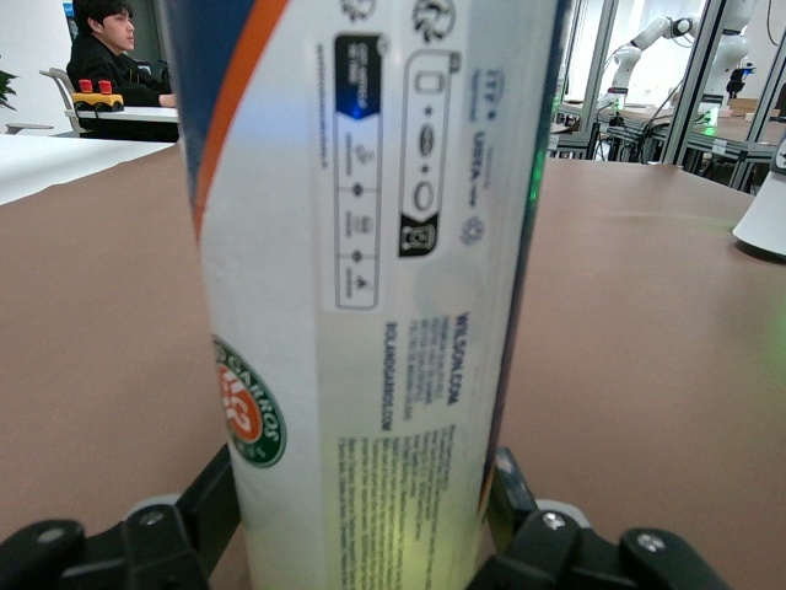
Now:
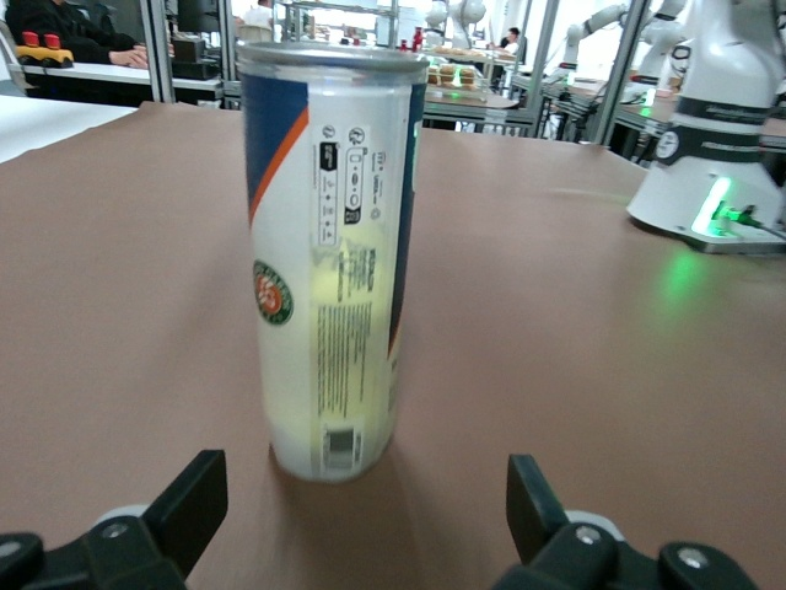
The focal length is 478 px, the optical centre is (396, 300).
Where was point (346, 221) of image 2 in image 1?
[404, 251]
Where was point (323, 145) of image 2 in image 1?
[344, 44]
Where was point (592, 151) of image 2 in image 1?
[665, 171]
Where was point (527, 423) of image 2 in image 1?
hidden
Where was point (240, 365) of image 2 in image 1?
hidden
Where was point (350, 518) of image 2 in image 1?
out of view
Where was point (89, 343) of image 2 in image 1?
[42, 424]
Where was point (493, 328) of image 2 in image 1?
[595, 399]
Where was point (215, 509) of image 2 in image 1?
on the gripper
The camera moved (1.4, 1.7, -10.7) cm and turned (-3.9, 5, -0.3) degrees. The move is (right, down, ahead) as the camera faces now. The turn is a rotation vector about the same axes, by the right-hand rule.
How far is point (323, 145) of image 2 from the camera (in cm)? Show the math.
In image 1: (344, 44)
Lens distortion: small
Corrected for the turn = (344, 44) rotated by (3.9, -5, 0.3) degrees = (300, -4)
Parallax in y = -4 - 145 = -149 px
Pixels from centre = -4 - 300 = -304 px
Depth = (focal length * move down - pixels from centre * move ahead) / parallax = (478 * 1.7 - (-304) * (-10.7)) / (-149) = (812.6 - 3252.8) / (-149) = -2440.2 / (-149) = 16.4 cm
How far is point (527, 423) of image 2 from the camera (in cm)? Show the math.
In image 1: hidden, so can't triangulate
Estimated depth ≈ 31.7 cm
